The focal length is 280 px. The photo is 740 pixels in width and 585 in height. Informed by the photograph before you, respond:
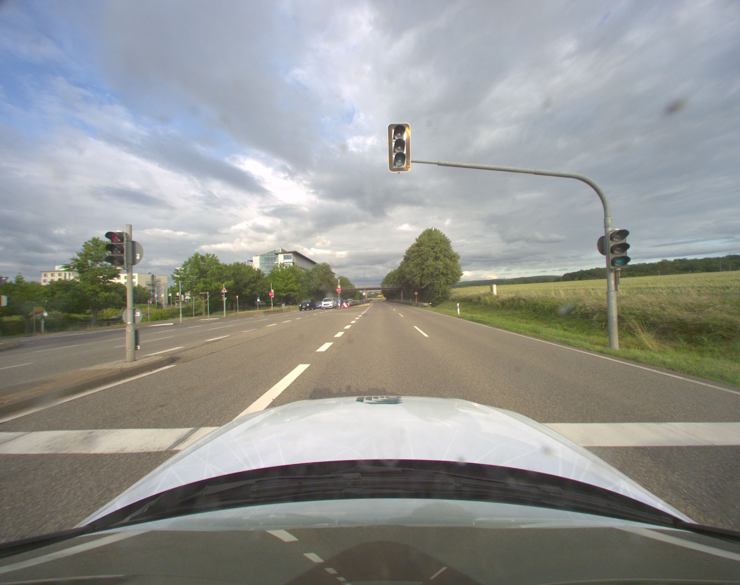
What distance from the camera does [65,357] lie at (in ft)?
30.4

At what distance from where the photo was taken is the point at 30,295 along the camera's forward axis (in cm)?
4213

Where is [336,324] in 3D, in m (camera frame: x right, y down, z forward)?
(-2.34, 1.98, 16.63)

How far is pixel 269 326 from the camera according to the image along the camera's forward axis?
677 inches

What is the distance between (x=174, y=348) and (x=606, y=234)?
14.4 m

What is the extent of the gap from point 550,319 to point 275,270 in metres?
72.8

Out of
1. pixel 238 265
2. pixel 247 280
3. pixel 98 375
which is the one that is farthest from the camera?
pixel 238 265

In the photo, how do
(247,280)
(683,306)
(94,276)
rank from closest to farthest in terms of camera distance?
1. (683,306)
2. (94,276)
3. (247,280)

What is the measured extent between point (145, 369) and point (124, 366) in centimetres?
45

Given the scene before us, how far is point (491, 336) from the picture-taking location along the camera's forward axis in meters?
10.7

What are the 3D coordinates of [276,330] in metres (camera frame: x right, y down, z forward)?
(-5.04, 1.98, 14.09)

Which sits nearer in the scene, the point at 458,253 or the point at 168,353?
the point at 168,353

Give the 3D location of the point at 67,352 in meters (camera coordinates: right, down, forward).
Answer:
(-11.84, 2.33, 10.67)

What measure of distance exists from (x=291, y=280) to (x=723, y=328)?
7752 centimetres

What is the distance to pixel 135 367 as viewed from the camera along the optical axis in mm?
6085

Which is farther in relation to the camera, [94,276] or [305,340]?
[94,276]

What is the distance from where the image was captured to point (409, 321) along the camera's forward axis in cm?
1775

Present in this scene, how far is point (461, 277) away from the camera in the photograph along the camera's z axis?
45.5 meters

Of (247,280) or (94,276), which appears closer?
(94,276)

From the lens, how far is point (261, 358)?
24.1ft

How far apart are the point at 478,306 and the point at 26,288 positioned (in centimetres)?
6430

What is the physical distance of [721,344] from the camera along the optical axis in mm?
7843

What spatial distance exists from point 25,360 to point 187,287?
132ft
